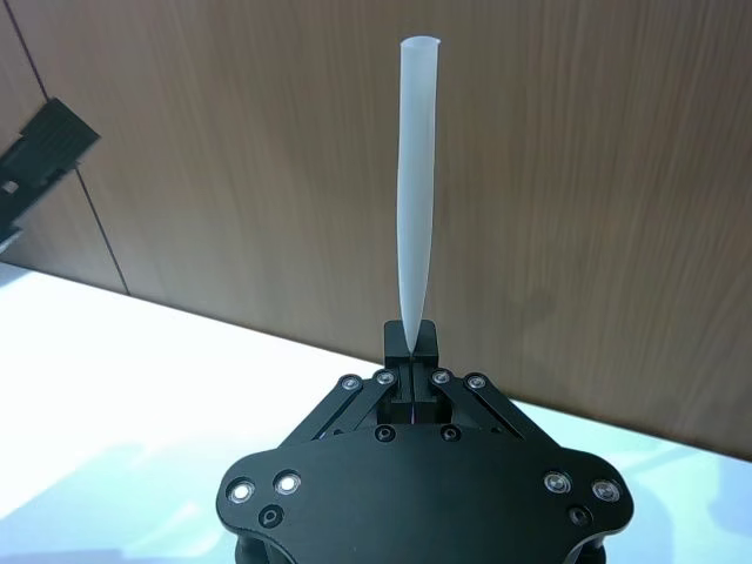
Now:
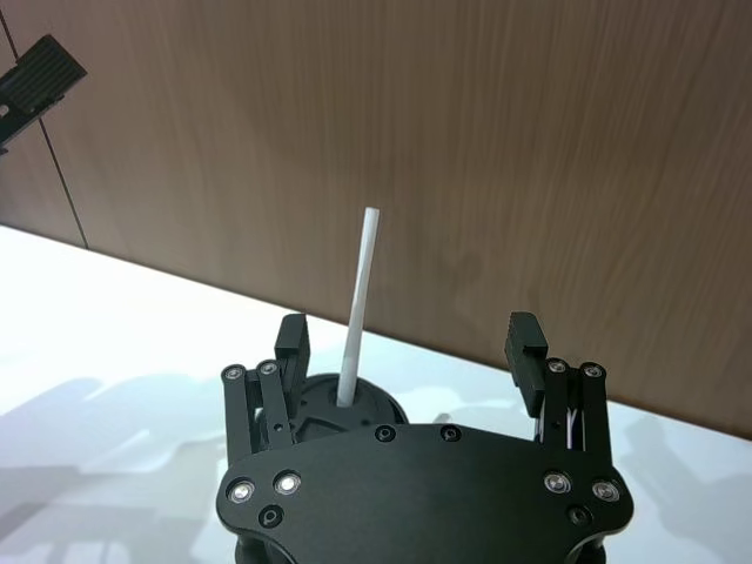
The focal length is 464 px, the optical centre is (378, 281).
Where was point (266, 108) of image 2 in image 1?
[302, 142]
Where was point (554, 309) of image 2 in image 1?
[644, 349]
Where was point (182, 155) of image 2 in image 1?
[217, 196]
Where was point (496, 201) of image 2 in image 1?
[570, 229]
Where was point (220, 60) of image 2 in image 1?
[251, 94]
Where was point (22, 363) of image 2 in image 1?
[65, 423]
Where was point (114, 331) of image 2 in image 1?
[156, 384]
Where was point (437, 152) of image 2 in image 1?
[498, 177]
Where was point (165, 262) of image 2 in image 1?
[204, 305]
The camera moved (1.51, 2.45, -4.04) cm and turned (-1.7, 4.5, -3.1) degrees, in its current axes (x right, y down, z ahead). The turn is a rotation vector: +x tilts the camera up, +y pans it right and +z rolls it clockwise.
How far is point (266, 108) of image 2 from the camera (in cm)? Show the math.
Same point in image 1: (302, 142)
Lens distortion: small
Corrected for the turn = (302, 142) rotated by (1.7, -4.5, 3.1) degrees = (271, 120)
Parallax in y = 120 - 108 = 12 px
Pixels from centre = 120 - 281 = -161 px
Depth = (focal length × move down - pixels from centre × move ahead) / parallax = (464 × 2.45 - (-161) × (-4.04)) / 12 = (1136.8 - 650.44) / 12 = 486.36 / 12 = 40.5 cm
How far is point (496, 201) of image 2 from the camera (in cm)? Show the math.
Same point in image 1: (570, 229)
Lens distortion: small
Corrected for the turn = (570, 229) rotated by (1.7, -4.5, 3.1) degrees = (532, 226)
Parallax in x = 532 - 496 = 36 px
Pixels from centre = 532 - 378 = 154 px
Depth = (focal length × move right - pixels from centre × move ahead) / parallax = (464 × 1.51 - 154 × (-4.04)) / 36 = (700.64 - (-622.16)) / 36 = 1322.8 / 36 = 36.7 cm
